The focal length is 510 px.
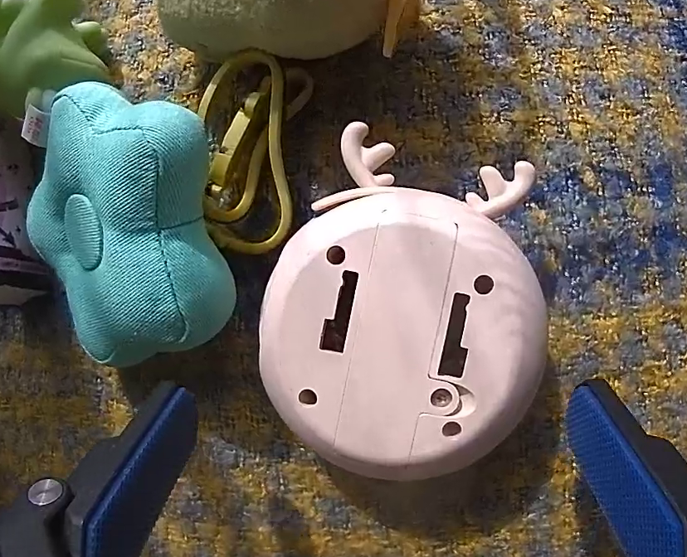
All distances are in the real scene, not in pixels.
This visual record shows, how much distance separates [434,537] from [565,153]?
0.364ft

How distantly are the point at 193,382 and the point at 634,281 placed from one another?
0.125m

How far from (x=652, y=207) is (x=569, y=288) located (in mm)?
32

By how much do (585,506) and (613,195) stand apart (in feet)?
0.281

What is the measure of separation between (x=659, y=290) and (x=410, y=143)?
78mm

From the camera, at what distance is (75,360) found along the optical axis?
0.495 feet

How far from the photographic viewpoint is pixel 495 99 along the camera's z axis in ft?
0.412

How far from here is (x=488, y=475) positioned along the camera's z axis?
0.126 m

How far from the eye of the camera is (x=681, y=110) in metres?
0.114

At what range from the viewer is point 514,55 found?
0.407 ft

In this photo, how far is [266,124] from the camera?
0.128 m

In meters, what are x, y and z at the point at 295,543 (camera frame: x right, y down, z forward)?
(-0.015, 0.078, 0.136)

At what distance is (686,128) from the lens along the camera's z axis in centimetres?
11.4

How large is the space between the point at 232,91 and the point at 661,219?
0.122 metres

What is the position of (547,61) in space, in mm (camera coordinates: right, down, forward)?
(55, -59, 123)

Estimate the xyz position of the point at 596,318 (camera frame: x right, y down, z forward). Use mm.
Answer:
(65, 11, 121)

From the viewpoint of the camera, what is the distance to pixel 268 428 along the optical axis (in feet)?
0.452

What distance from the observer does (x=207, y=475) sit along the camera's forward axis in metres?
0.142
